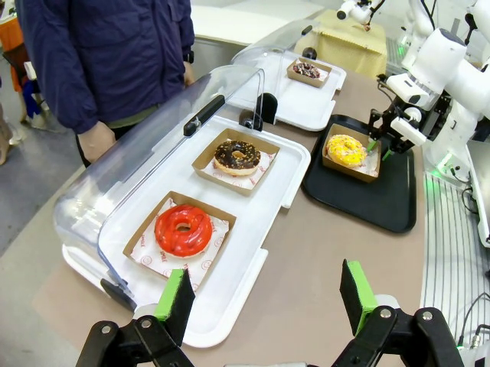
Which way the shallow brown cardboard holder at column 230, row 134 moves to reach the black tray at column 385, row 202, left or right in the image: right.
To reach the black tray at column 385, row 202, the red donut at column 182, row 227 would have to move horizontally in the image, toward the right.
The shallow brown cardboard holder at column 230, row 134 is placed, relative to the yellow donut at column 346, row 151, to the left in this shot.
